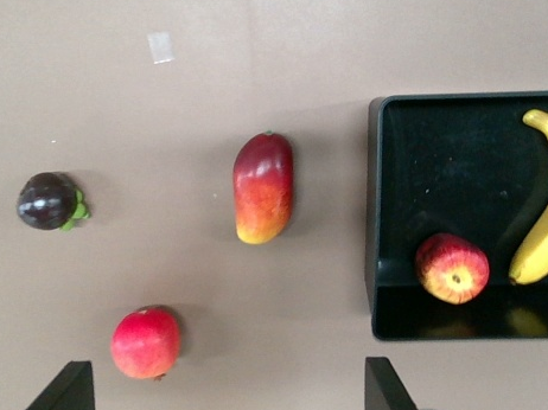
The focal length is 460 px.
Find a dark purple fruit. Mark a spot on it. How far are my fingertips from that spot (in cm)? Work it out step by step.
Where the fingertips would meet: pixel (232, 369), depth ~ 16.4 cm
Dark purple fruit: pixel (51, 200), depth ~ 48.2 cm
Ahead = object depth - fingertip depth = 48.2 - 16.4 = 31.8 cm
Right of the fingertips ~ -21.0 cm
Down from the fingertips ~ -5.7 cm
Distance = sqrt(ahead**2 + right**2 + down**2) = sqrt(31.8**2 + (-21.0)**2 + (-5.7)**2) = 38.5 cm
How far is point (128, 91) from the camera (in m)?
0.49
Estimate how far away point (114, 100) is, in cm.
49.5
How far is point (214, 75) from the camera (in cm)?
48.3
